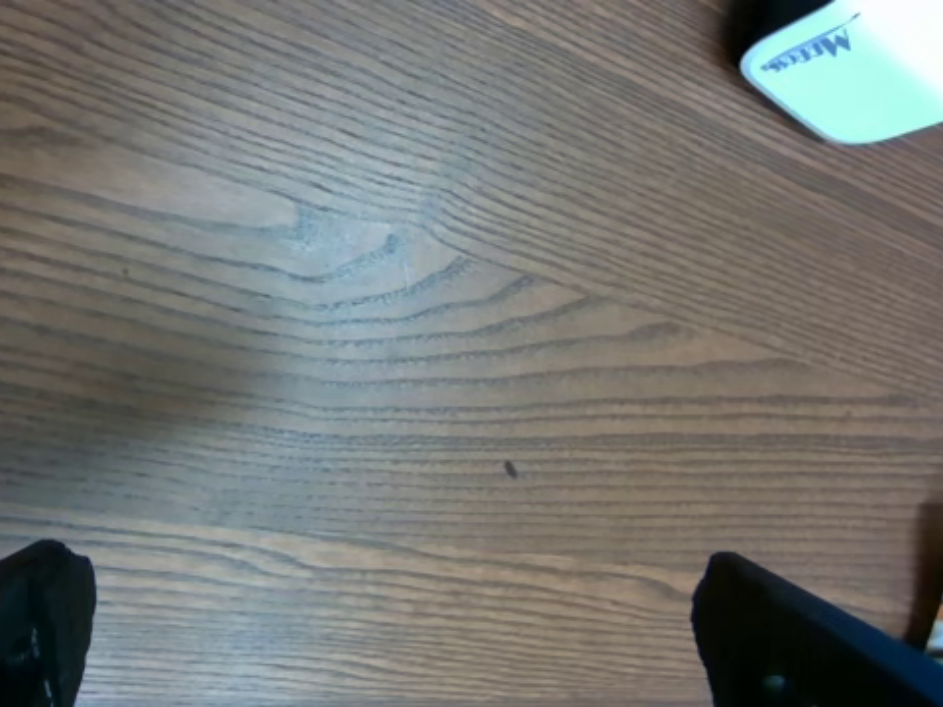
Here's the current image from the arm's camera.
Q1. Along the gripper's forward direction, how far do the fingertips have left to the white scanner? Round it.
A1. 20 centimeters.

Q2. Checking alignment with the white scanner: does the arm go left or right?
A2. Right.

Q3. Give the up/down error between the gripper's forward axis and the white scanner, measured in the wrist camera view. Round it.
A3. 6 centimeters up.

